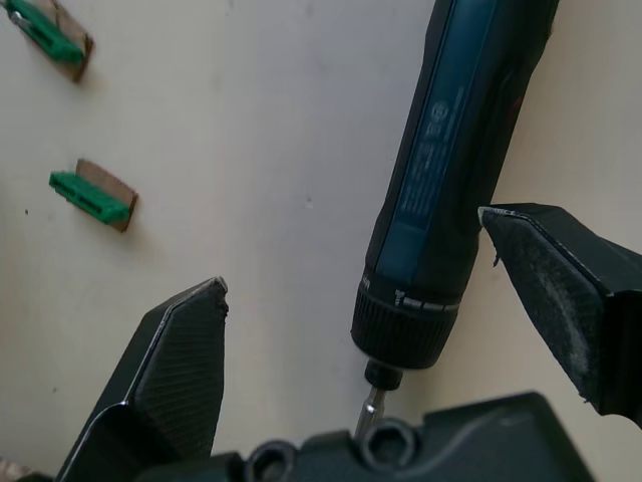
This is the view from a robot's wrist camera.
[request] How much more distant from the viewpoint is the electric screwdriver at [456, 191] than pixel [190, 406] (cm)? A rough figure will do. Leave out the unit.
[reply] 5
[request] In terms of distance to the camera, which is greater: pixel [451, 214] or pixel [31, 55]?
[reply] pixel [31, 55]
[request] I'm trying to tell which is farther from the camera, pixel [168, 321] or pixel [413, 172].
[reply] pixel [413, 172]
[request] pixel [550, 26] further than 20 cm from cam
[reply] No.
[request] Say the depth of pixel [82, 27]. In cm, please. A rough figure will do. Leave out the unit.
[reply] 20
